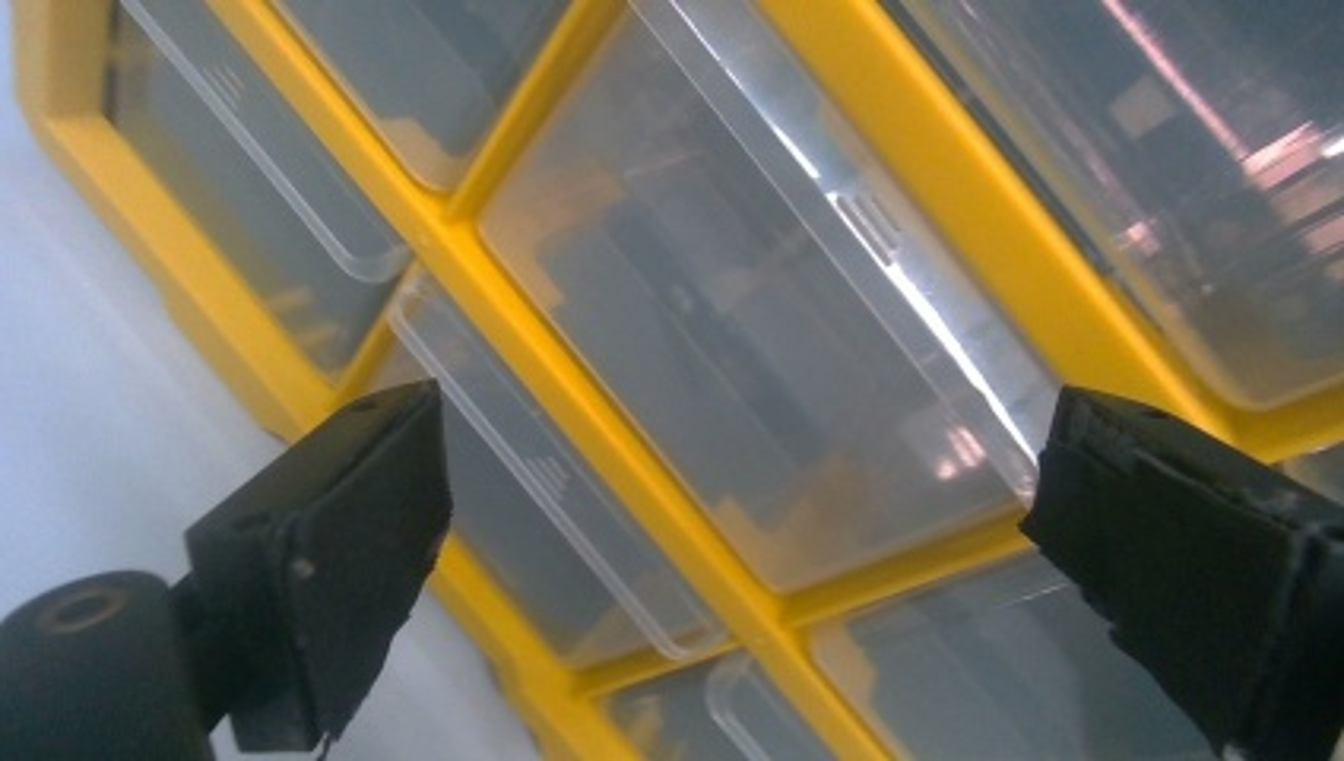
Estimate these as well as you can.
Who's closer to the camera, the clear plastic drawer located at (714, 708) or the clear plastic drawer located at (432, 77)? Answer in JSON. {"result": "clear plastic drawer located at (432, 77)"}
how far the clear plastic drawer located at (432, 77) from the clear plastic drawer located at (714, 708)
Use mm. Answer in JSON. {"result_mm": 160}
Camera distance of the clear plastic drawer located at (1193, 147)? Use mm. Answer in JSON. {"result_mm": 93}
